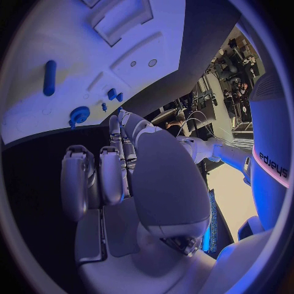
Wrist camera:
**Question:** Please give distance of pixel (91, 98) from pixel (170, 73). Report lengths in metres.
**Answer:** 0.265 metres

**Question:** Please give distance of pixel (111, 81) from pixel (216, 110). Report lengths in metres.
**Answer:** 3.184 metres

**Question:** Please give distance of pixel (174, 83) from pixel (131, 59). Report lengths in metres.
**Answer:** 0.284 metres

